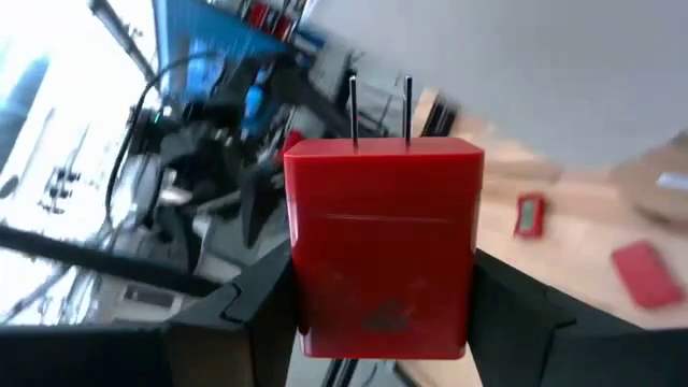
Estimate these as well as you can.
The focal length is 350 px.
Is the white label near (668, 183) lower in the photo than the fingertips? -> No
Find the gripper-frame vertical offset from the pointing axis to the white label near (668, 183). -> Down by 54 millimetres
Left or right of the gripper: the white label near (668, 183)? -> Right
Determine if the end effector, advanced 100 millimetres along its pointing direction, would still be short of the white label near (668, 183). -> Yes
